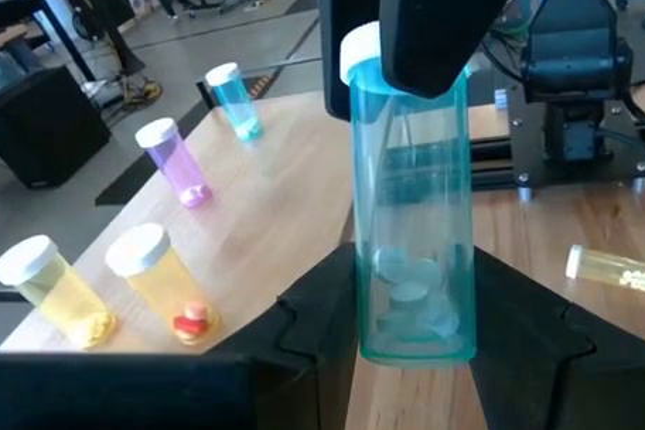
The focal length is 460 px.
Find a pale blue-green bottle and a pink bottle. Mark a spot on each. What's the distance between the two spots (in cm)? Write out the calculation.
Pale blue-green bottle: at (224, 77), depth ~ 37.2 cm
Pink bottle: at (159, 137), depth ~ 30.4 cm
Gap in the image plane ~ 6.0 cm
Depth gap = 37.2 - 30.4 = 6.8 cm
Distance = sqrt(gap in the image plane**2 + depth gap**2) = sqrt(6.0**2 + 6.8**2) = 9.1 cm
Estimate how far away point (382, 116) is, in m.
0.091
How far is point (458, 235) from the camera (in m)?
0.089
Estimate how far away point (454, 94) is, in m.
0.091
